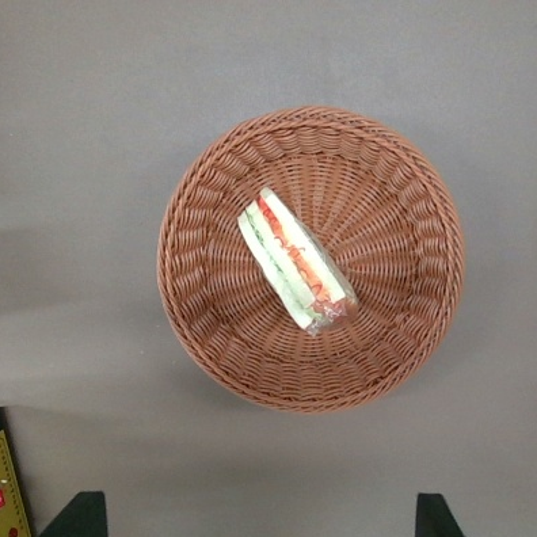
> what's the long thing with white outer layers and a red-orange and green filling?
a sandwich in clear wrap
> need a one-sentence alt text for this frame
Overhead view of a wrapped sandwich lying in a round brown woven basket on a plain grey surface.
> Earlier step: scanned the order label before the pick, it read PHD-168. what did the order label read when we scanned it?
PHD-168
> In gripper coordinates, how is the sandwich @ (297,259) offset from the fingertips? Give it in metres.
0.008 to the right; 0.065 up; 0.307 forward
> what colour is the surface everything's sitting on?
The surface is grey.
